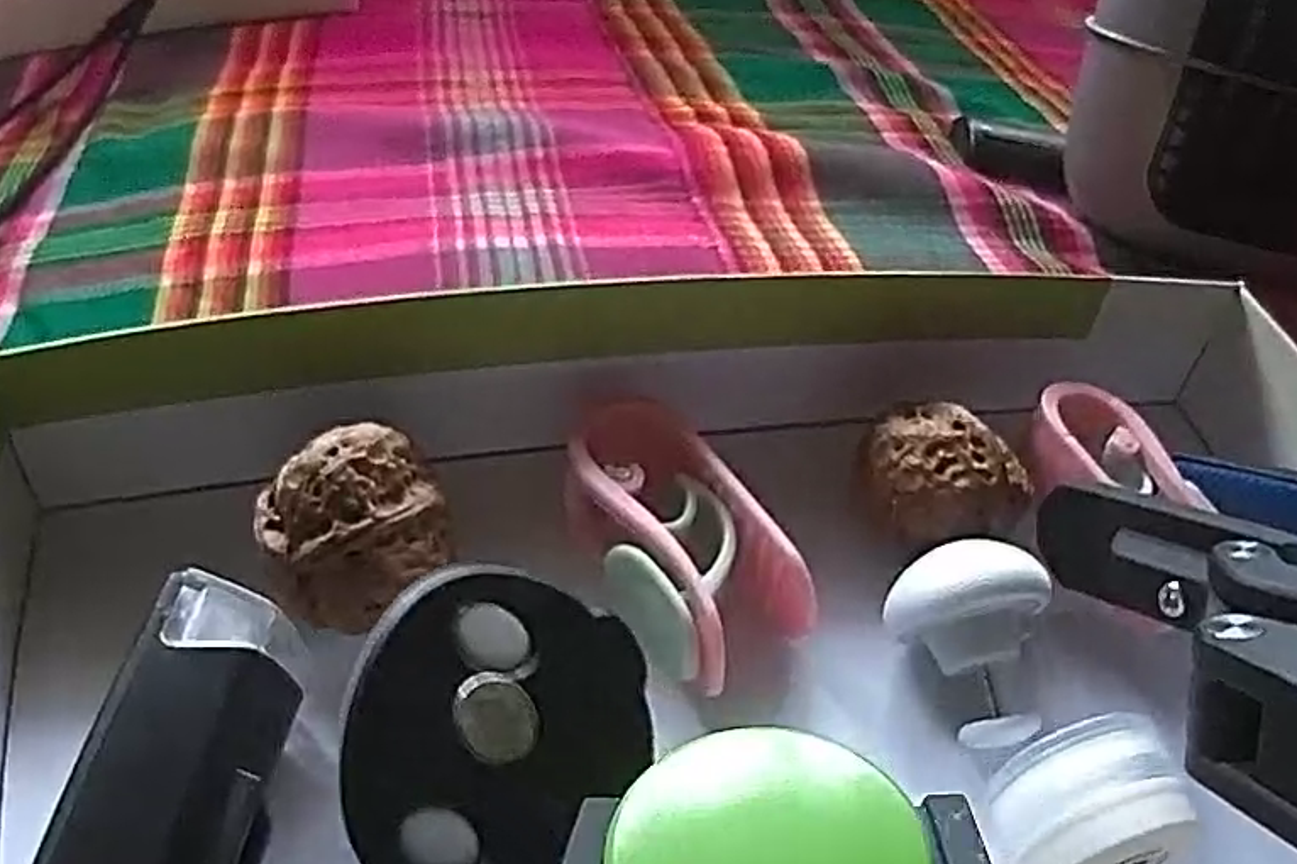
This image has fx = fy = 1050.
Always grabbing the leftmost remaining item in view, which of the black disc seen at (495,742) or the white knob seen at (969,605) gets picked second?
the white knob
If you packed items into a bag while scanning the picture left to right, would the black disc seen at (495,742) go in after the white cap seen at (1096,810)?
no
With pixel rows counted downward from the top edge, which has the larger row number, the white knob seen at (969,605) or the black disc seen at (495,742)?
the black disc
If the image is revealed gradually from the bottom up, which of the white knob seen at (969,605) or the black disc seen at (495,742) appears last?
the white knob
